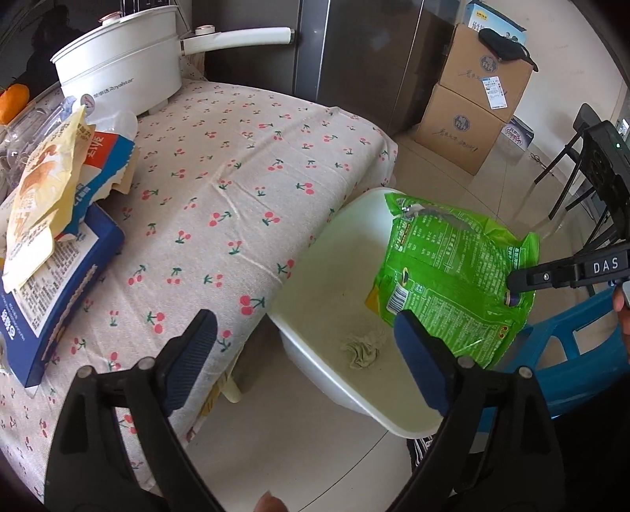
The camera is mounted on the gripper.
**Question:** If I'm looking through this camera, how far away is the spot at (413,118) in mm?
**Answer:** Around 884 millimetres.

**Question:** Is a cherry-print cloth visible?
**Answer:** yep

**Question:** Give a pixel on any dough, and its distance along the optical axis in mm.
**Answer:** This photo doesn't show any dough.

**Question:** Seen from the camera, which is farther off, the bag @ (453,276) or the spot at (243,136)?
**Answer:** Looks like the spot at (243,136).

